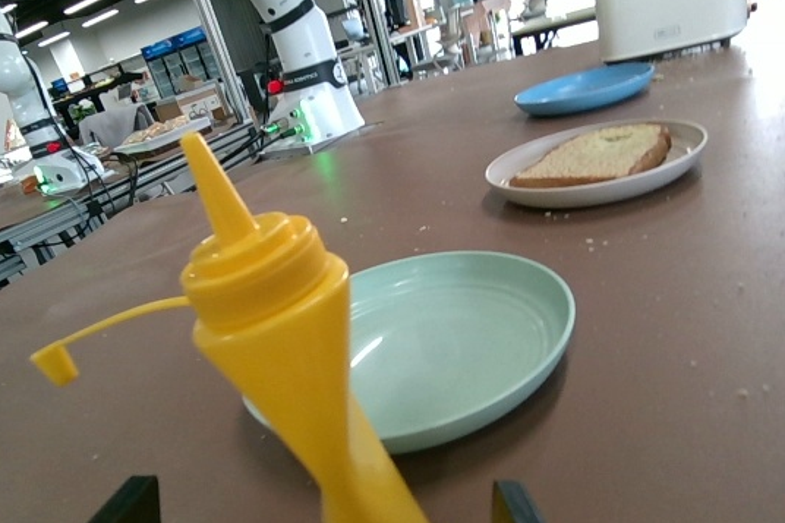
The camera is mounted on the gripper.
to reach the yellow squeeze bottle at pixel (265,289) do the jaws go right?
nope
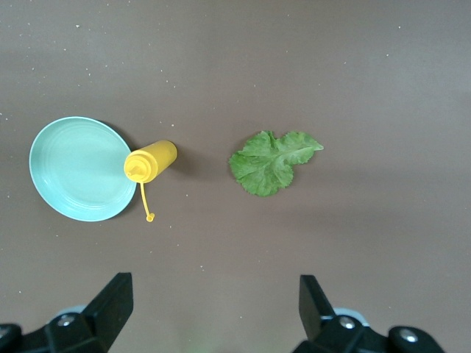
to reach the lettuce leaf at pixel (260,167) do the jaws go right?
yep
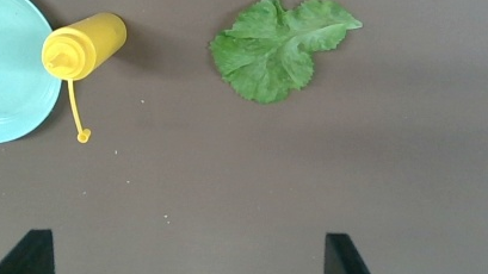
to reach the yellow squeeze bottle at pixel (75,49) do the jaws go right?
nope
